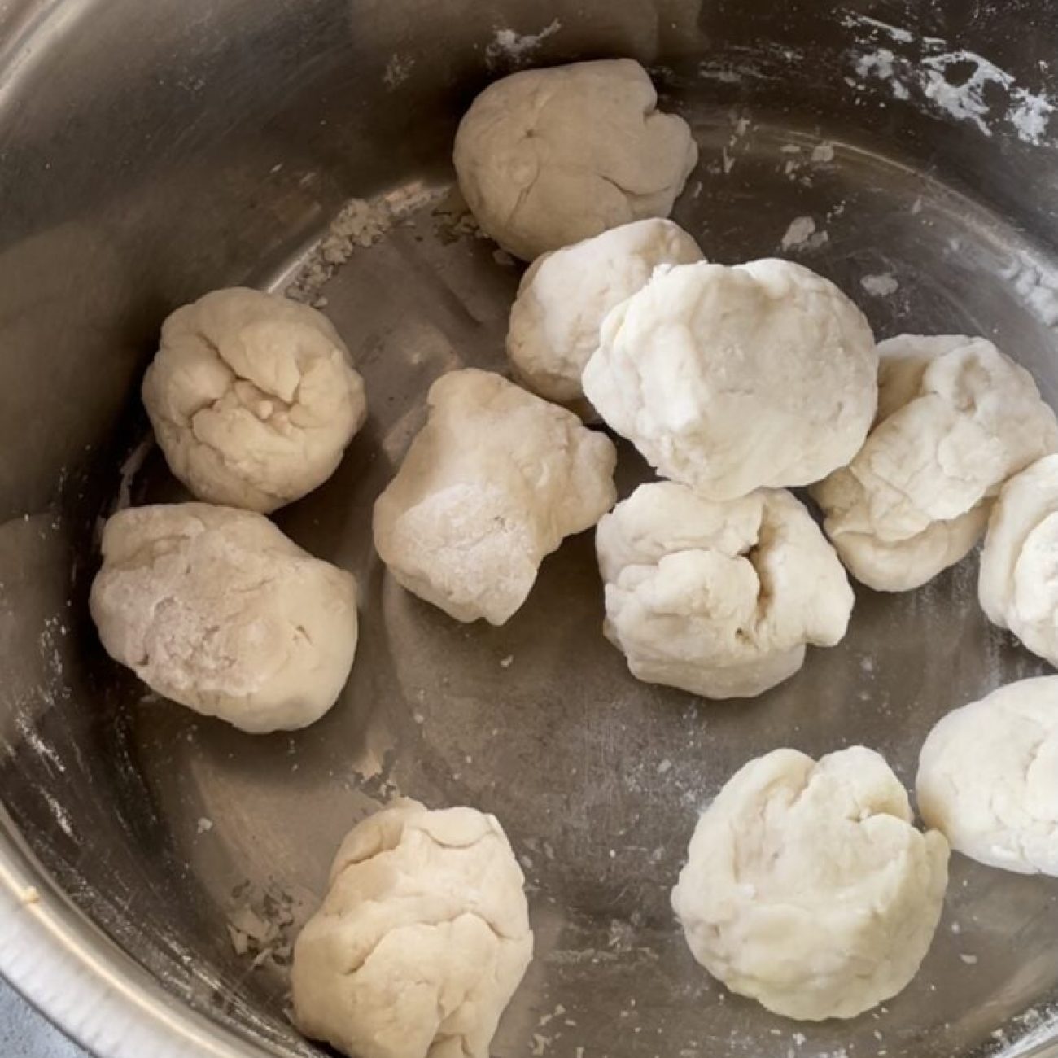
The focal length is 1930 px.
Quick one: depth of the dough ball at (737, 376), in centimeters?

36.7 centimeters

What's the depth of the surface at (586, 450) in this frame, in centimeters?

40.5 centimeters

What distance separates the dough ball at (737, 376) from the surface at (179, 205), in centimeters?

13.2 centimeters

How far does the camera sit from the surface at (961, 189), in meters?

0.456 meters

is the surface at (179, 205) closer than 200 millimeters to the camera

No

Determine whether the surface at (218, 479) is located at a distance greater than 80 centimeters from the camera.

No

